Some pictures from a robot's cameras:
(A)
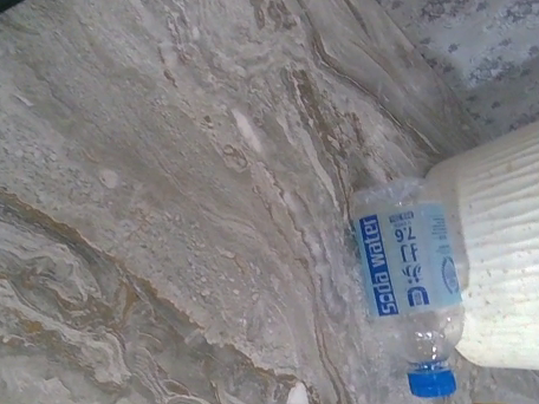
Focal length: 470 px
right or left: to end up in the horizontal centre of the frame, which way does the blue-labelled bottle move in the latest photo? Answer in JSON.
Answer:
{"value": "left"}
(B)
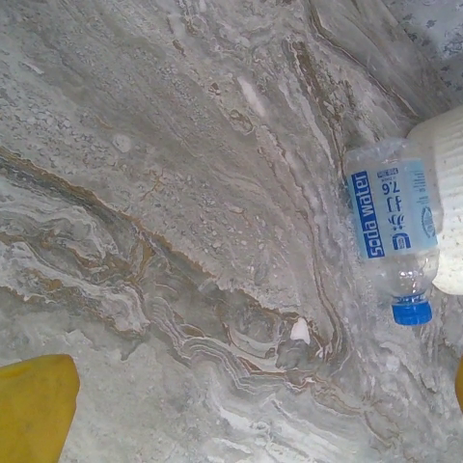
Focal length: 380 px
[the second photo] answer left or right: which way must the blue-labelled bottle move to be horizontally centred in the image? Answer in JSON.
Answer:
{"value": "left"}
